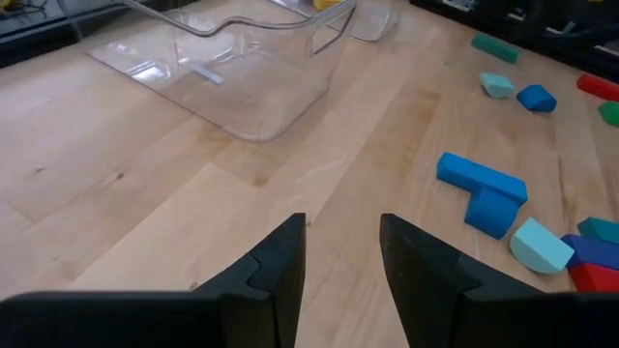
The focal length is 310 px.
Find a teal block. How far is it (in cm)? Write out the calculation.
Pixel: (540, 250)
Opposite edges: (527, 267), (551, 233)
Size in pixels = √((551 − 527)² + (267 − 233)²) = 42 px
Actual size ≈ 3.2 cm
Distance = focal length × actual size ÷ size in pixels = 310 × 3.2 ÷ 42 = 23.6 cm
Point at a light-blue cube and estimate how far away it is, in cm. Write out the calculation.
Pixel: (497, 83)
Opposite edges: (482, 83), (513, 90)
Size in pixels = √((513 − 482)² + (90 − 83)²) = 32 px
Actual size ≈ 4.0 cm
Distance = focal length × actual size ÷ size in pixels = 310 × 4.0 ÷ 32 = 38.8 cm
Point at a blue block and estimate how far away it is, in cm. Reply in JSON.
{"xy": [460, 172], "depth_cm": 27.0}
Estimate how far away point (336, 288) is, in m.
0.197
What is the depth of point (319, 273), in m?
0.201
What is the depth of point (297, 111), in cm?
30.6
